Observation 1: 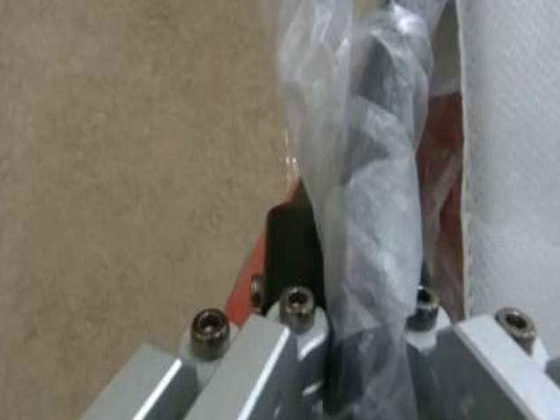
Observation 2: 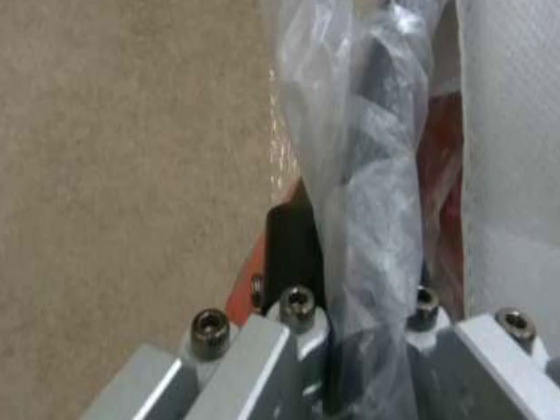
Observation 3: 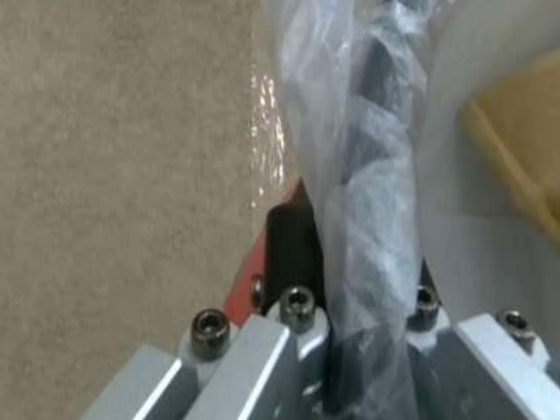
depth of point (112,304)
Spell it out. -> Forty-four centimetres
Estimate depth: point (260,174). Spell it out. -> Fifty-three centimetres
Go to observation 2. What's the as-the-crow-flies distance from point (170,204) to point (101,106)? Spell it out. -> Twelve centimetres
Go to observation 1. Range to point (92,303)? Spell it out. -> Forty-three centimetres
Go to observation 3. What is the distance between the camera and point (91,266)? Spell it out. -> Forty-four centimetres
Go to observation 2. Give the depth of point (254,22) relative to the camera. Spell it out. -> Sixty centimetres
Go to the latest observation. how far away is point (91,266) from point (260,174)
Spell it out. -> Twenty centimetres
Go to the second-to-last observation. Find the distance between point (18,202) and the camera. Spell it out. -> Forty-four centimetres
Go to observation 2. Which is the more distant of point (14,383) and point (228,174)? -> Point (228,174)
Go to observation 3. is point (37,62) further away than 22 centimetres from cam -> Yes
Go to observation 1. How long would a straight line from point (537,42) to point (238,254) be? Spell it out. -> Thirty-seven centimetres
